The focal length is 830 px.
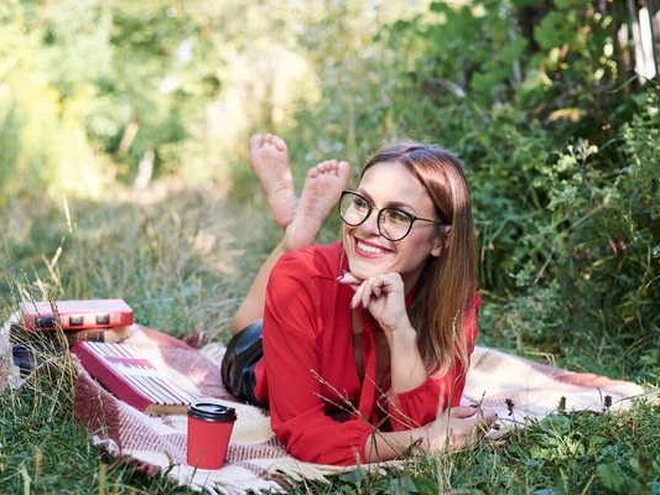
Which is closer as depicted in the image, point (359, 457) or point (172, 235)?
point (359, 457)

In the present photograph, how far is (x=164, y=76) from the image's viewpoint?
2117 cm

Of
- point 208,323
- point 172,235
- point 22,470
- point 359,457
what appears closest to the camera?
point 22,470

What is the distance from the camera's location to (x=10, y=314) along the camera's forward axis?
3129 millimetres

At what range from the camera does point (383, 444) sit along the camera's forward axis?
2.45 m

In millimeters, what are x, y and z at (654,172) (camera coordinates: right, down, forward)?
(1376, -318, 3529)

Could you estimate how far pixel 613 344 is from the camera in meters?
3.73

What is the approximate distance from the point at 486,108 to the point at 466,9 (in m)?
0.71

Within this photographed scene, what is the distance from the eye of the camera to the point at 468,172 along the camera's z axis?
4767mm

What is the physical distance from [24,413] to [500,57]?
3695mm

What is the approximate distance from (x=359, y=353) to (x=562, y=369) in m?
1.27

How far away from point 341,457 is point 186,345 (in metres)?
1.63

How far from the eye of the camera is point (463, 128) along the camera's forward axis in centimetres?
536

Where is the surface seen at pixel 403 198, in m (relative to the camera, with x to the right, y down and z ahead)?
(0.22, -0.15, 2.49)

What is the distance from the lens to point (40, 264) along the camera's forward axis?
5370mm

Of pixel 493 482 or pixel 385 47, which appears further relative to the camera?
pixel 385 47

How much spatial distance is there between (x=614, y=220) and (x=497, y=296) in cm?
109

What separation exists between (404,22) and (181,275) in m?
2.52

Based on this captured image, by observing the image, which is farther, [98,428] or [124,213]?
[124,213]

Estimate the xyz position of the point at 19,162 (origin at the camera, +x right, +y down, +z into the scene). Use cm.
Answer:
(-290, -79, 769)

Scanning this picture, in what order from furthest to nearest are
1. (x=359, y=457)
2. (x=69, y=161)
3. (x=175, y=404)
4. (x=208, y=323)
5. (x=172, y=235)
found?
(x=69, y=161) → (x=172, y=235) → (x=208, y=323) → (x=175, y=404) → (x=359, y=457)

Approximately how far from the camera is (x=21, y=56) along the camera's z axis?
1100 centimetres

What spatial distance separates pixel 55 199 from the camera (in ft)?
25.2
